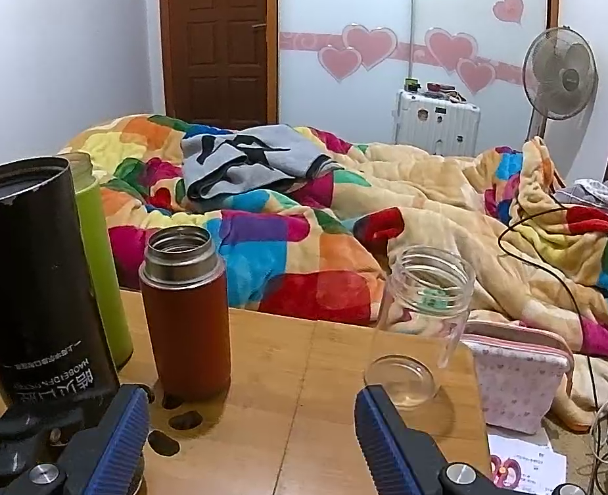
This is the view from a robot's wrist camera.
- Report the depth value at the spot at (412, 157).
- about 1155 millimeters
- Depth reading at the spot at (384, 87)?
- about 2041 millimeters
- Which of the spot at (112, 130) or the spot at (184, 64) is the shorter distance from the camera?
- the spot at (112, 130)
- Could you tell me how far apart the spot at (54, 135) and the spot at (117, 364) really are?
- about 1902 millimeters
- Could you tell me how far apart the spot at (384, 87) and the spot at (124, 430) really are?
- about 2210 millimeters
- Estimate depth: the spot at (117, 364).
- about 313 millimeters
